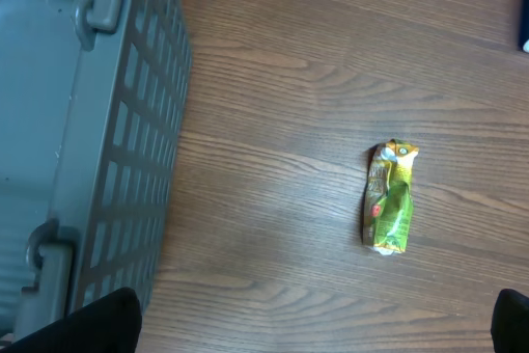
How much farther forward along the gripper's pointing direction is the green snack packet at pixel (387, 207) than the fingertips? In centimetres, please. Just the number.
26.8
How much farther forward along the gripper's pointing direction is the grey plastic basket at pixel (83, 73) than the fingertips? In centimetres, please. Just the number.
10.7
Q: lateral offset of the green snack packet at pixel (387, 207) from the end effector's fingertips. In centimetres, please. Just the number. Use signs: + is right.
8.6
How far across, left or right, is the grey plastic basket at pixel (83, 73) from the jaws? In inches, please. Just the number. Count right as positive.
-4.6
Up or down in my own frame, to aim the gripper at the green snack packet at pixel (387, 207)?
down
